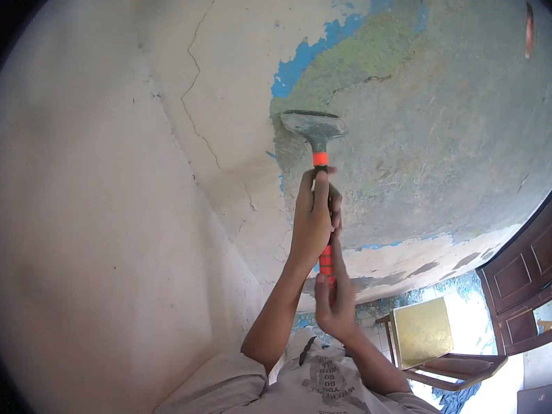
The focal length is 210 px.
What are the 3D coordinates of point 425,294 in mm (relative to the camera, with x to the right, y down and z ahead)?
(1233, 727, 1329)

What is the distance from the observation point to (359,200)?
0.478 metres

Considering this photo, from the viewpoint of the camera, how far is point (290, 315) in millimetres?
314

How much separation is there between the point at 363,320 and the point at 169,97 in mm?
1666

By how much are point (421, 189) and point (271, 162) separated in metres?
0.388

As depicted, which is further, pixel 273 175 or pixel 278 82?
pixel 273 175

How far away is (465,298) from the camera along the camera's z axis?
47.02 inches

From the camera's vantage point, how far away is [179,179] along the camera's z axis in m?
0.355

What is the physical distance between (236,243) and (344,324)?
409mm

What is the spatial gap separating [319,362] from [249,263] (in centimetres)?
41.0

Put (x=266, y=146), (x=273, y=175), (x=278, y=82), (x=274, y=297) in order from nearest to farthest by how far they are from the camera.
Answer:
(x=278, y=82), (x=274, y=297), (x=266, y=146), (x=273, y=175)

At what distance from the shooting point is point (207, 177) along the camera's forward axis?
0.410 metres

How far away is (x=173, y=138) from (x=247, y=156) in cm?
14.0

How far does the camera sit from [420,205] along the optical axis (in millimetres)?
502

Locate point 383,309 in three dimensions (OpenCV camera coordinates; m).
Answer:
(0.819, 0.792, 1.344)

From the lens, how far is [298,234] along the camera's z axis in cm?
28.9

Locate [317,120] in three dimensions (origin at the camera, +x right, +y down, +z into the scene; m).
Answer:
(0.062, -0.133, 0.304)

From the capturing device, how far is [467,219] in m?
0.579

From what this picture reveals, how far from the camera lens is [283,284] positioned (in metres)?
0.296

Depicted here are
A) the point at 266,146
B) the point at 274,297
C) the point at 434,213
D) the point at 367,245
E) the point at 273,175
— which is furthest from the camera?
the point at 367,245

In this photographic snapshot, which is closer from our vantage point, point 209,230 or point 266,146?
point 266,146

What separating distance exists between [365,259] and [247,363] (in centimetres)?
59.7

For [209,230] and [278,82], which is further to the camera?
[209,230]
